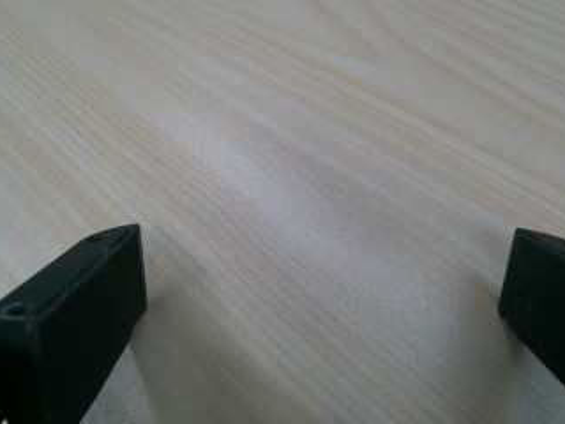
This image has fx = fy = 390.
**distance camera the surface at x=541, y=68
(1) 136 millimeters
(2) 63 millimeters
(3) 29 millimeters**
(1) 136 millimeters

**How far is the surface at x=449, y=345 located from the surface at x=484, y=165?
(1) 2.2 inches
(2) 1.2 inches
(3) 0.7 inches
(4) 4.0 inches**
(1) 2.2 inches

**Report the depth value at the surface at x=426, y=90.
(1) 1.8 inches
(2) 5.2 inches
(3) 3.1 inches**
(2) 5.2 inches

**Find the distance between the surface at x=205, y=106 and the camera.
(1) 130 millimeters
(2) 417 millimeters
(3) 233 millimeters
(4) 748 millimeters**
(1) 130 millimeters

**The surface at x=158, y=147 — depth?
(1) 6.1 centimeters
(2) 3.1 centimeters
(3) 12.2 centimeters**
(3) 12.2 centimeters

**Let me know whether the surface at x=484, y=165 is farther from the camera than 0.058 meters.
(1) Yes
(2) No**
(1) Yes

